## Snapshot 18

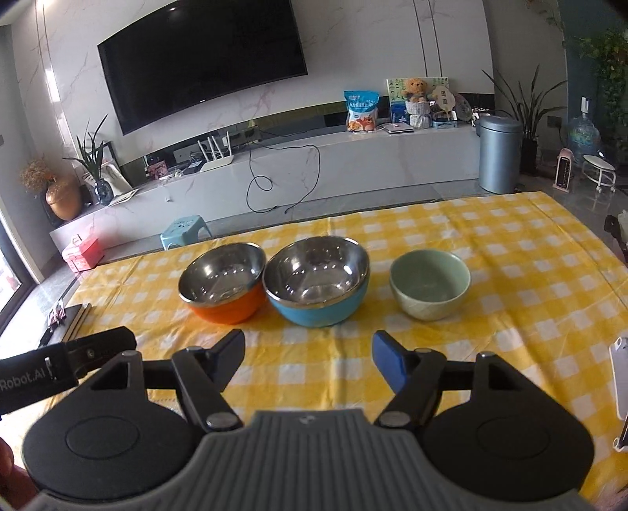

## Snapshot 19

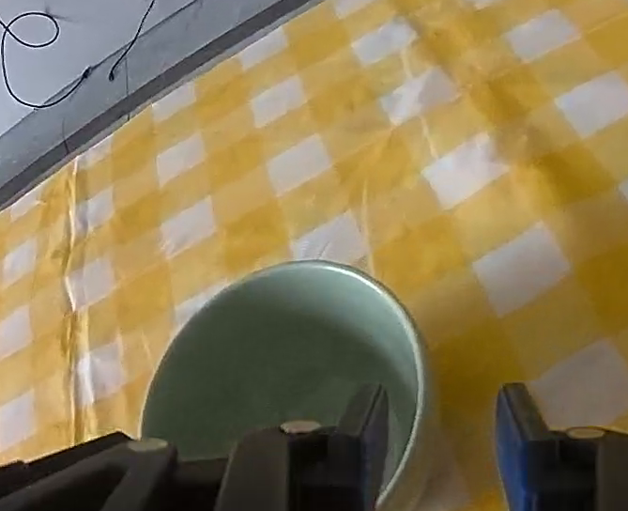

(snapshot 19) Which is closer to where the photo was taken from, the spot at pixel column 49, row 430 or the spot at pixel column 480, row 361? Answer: spot at pixel column 480, row 361
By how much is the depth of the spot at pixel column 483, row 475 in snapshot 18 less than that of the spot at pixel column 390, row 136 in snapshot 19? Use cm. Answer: 26.2
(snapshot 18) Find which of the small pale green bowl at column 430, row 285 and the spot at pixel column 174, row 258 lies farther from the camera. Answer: spot at pixel column 174, row 258
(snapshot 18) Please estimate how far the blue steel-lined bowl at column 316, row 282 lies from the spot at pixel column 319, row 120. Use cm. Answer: 142.1
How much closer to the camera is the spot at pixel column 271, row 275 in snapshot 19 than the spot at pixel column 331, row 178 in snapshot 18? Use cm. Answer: 122.0
